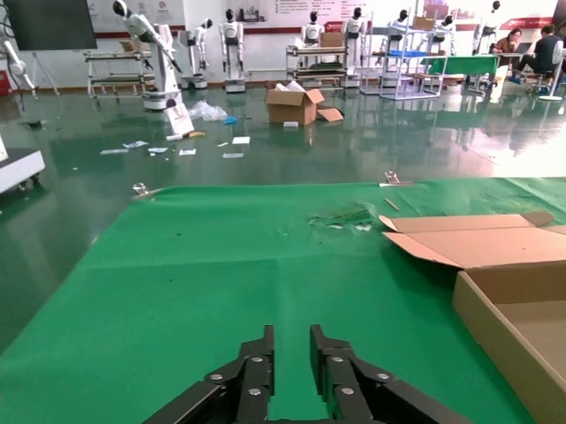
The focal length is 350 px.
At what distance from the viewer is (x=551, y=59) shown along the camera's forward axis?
4.498 m

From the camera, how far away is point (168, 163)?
298.8 centimetres

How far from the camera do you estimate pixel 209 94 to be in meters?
5.208

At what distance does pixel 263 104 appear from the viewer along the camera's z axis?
465.5 centimetres

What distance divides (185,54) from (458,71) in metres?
3.899

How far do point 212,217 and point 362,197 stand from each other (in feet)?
1.053

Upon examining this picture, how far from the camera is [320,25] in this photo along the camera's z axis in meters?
5.192

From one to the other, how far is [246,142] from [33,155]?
1733 mm

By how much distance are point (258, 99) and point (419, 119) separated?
219.2 cm

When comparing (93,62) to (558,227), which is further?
(93,62)

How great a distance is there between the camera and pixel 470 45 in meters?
5.043

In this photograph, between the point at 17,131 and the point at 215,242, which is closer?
the point at 215,242

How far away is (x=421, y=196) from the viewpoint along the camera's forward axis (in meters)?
0.766

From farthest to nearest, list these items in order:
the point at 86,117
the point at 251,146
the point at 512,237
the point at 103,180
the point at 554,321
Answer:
the point at 86,117, the point at 251,146, the point at 103,180, the point at 512,237, the point at 554,321

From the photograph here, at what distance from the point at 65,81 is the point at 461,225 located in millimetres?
6210

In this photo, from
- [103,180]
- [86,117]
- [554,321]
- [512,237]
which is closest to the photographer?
[554,321]

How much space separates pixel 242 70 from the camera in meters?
5.378

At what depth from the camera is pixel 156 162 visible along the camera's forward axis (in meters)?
3.001

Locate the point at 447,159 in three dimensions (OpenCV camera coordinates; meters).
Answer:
(1.412, -0.432, 2.929)

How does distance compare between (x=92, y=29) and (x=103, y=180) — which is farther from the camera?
(x=92, y=29)

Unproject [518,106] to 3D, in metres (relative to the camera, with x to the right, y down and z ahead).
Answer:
(3.036, -1.326, 4.375)

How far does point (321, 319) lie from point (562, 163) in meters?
3.310

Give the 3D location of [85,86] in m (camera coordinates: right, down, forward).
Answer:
(-3.012, -1.918, 5.302)
